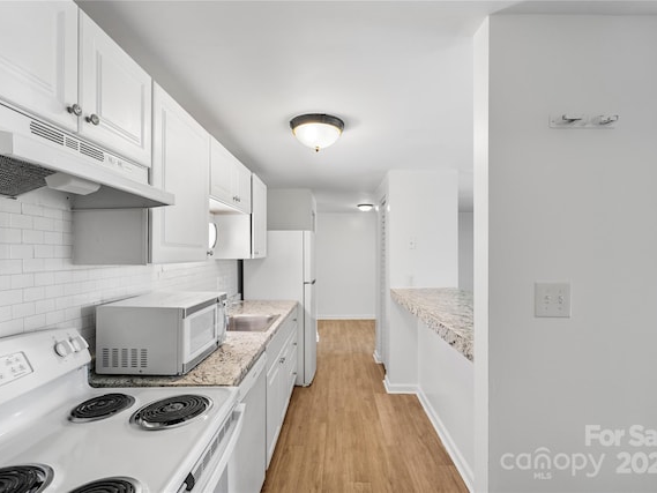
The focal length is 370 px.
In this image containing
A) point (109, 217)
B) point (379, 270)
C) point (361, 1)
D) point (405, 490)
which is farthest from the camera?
point (379, 270)

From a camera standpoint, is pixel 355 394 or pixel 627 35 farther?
pixel 355 394

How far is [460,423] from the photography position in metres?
2.43

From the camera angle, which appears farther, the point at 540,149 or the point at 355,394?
the point at 355,394

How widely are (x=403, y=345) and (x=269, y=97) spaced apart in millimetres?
2785

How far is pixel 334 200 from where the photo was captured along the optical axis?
5851 millimetres

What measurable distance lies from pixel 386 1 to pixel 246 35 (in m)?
0.53

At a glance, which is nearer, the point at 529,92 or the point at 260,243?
the point at 529,92

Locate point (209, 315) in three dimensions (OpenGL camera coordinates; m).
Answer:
(-0.59, -0.34, -1.84)

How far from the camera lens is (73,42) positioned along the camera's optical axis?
106cm

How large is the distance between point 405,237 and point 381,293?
1.02 metres

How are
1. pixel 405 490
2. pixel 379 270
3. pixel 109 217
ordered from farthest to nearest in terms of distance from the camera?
1. pixel 379 270
2. pixel 405 490
3. pixel 109 217

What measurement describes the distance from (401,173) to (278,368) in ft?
7.38

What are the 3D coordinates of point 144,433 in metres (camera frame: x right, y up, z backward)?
(-0.56, -0.57, -1.13)

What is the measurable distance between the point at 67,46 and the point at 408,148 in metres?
2.30

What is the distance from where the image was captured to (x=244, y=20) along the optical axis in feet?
4.24

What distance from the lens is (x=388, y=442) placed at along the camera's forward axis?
2.76 metres

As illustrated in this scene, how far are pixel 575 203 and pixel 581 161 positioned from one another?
6.0 inches

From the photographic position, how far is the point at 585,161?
1.29m

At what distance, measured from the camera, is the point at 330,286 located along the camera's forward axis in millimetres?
7609

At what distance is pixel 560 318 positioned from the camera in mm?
1279

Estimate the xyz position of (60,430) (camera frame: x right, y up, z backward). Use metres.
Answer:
(-0.84, -0.58, -1.17)

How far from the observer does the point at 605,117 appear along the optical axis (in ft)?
4.15
